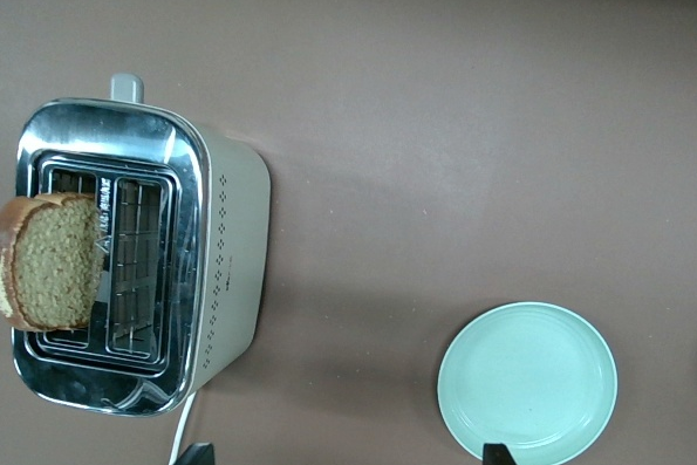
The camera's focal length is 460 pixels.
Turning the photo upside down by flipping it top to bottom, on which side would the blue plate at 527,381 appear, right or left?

right

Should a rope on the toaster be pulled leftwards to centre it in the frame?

no

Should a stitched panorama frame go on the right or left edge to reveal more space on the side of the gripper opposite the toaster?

right

